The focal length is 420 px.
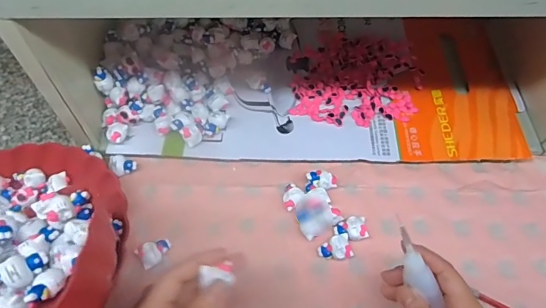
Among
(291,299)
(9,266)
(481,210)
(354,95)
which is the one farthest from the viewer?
(354,95)

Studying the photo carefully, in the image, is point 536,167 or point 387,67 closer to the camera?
point 536,167

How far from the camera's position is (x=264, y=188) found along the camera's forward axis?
19.25 inches

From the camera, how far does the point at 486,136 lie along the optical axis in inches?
20.29

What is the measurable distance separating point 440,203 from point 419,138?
85mm

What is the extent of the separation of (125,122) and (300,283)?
284 mm

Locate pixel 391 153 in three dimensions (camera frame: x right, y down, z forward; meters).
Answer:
(0.147, -0.001, 0.511)

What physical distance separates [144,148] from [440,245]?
363 mm

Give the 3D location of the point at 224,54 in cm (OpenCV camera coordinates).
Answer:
(-6.7, -14.0, 57.7)

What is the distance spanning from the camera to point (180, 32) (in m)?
0.562

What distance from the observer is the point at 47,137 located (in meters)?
0.555

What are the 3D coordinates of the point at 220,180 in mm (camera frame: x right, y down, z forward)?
(-62, 30, 502)

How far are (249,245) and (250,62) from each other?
262 millimetres

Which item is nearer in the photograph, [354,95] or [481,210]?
[481,210]

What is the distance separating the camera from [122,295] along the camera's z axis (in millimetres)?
433

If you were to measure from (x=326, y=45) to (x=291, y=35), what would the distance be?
2.14 inches

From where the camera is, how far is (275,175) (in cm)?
50.3

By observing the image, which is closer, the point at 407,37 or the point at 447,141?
the point at 447,141

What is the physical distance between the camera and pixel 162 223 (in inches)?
18.89

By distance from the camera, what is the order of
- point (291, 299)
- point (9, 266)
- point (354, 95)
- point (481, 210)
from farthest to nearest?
point (354, 95), point (481, 210), point (291, 299), point (9, 266)

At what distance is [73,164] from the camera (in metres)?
0.487

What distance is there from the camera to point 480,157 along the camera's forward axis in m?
0.503

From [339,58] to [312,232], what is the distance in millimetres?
263
